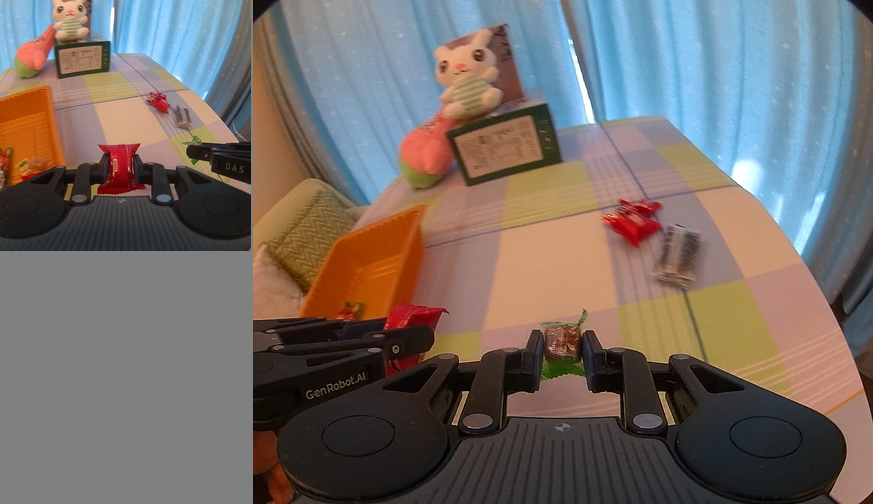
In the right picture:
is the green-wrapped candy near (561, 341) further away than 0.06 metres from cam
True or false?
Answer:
true
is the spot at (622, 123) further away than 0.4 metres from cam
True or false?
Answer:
true
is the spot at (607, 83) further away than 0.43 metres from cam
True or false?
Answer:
true
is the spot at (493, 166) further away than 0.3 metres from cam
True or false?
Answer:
true
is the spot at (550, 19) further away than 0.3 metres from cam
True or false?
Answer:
true
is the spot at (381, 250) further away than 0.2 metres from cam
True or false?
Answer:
true
